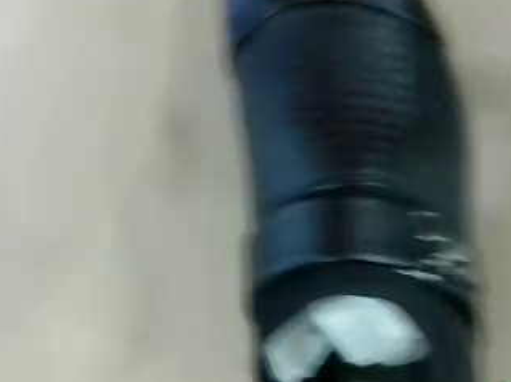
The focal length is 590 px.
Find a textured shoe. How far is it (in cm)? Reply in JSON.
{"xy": [363, 291], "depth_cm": 16.9}
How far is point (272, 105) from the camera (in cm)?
19.6
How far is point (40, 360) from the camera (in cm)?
31.1
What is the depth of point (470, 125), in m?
0.24
